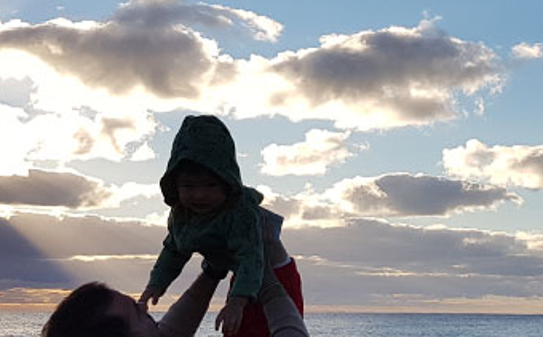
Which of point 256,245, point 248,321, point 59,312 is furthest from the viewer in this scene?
point 248,321

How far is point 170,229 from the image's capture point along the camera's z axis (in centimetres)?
301

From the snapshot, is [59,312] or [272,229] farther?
[272,229]

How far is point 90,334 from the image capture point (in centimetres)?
184

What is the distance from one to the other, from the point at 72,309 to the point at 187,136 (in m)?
0.87

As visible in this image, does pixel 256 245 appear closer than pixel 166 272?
Yes

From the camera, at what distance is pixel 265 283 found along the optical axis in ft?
6.83

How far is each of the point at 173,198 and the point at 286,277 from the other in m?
0.56

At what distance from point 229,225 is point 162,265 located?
0.61 metres

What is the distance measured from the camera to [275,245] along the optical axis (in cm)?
235

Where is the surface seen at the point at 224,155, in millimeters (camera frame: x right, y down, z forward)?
(-147, -39, 2632)

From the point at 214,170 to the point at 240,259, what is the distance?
0.35 meters

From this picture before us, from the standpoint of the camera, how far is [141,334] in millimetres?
1896

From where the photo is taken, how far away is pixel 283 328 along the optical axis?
1961 mm

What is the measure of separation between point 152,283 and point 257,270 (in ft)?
2.75

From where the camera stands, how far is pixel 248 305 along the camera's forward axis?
2.82 m

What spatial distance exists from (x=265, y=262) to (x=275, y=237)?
12 cm

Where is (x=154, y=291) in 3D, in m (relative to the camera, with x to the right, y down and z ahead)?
(-0.41, 0.43, 2.98)

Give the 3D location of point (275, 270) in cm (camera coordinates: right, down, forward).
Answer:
(1, 31, 257)

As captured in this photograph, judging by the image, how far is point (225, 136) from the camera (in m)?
2.65

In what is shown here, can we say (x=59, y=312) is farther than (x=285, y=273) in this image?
No

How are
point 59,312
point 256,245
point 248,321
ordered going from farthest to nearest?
point 248,321, point 256,245, point 59,312

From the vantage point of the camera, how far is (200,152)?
8.48ft
